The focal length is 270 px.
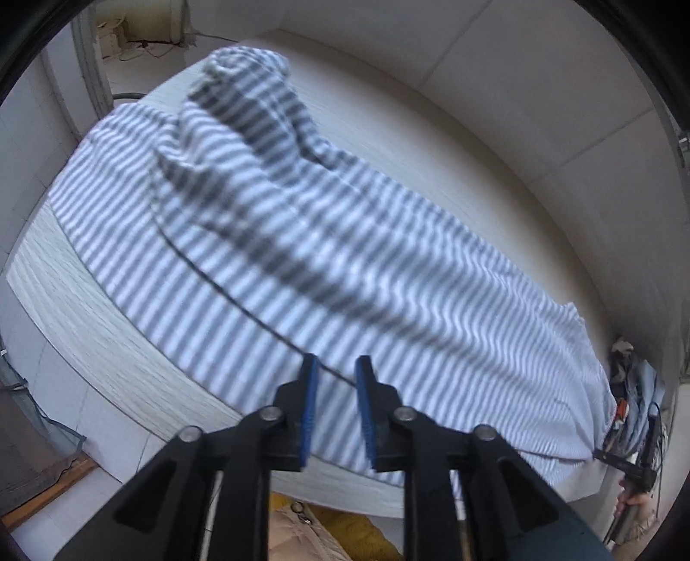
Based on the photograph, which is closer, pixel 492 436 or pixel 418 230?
pixel 492 436

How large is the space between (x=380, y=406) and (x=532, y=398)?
21.5cm

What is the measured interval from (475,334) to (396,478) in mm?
118

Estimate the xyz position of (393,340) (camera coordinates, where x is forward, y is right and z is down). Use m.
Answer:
(0.159, 0.036, 0.028)

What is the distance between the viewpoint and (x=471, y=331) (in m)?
0.176

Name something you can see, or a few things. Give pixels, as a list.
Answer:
- white table (86, 311)

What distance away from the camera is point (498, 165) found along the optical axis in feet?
0.835

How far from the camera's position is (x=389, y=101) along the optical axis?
0.703 ft

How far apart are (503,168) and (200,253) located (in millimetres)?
342

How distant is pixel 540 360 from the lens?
20.0cm

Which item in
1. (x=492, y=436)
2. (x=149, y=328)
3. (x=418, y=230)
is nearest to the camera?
(x=492, y=436)

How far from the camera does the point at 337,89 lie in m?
0.196

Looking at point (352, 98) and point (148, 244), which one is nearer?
point (148, 244)

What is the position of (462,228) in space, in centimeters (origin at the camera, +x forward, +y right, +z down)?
(19.2, 10.3, -5.5)

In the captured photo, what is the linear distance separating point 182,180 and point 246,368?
0.388 feet

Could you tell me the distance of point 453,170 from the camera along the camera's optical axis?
0.218 meters

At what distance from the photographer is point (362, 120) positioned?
0.638 feet

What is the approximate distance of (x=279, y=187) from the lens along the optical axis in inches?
6.09
